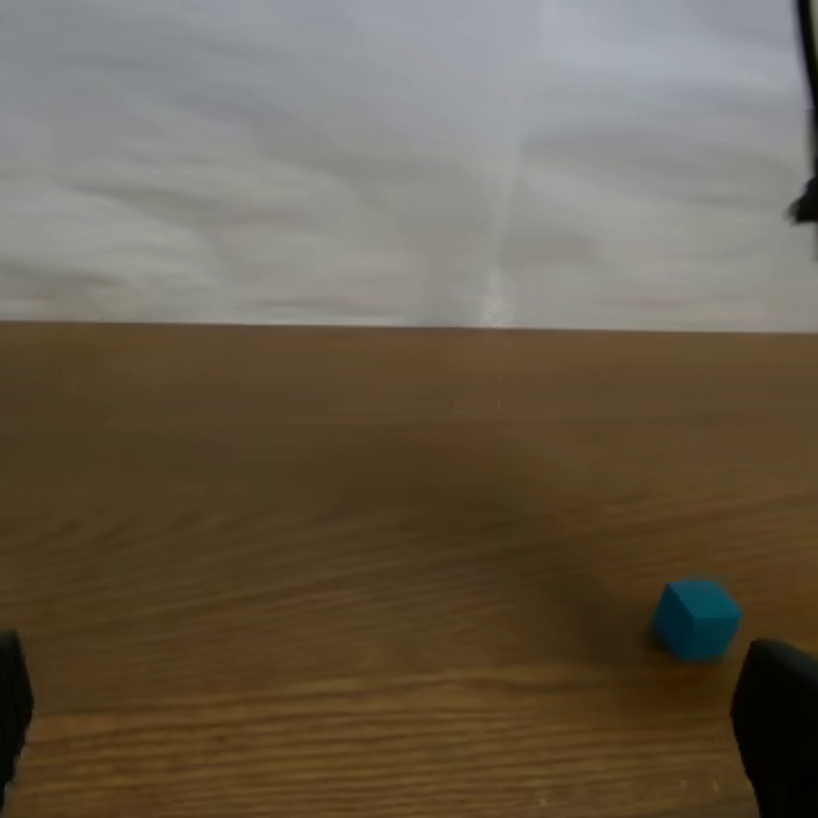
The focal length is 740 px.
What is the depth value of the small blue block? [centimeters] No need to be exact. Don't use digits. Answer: Thirty-four centimetres
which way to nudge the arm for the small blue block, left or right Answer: Right
